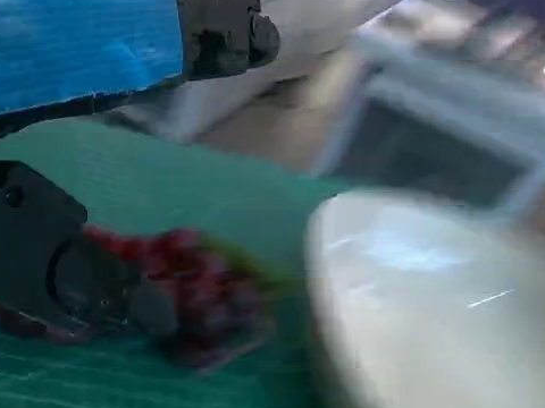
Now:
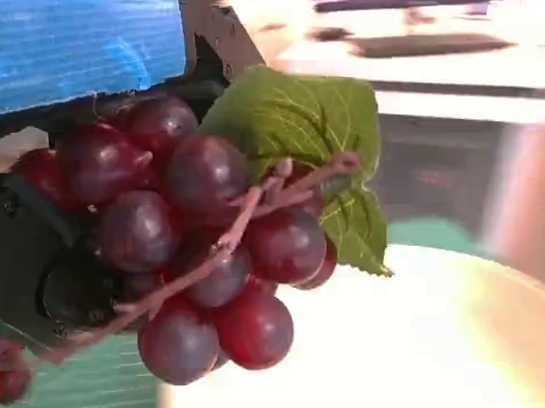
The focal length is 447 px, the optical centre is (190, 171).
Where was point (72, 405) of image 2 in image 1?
hidden
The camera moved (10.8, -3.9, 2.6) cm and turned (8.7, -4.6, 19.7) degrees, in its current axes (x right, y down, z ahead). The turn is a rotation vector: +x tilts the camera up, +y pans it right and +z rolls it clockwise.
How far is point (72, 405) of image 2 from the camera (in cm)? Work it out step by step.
Match in image 1: hidden, so can't triangulate
Depth by eye ≈ 26.5 cm
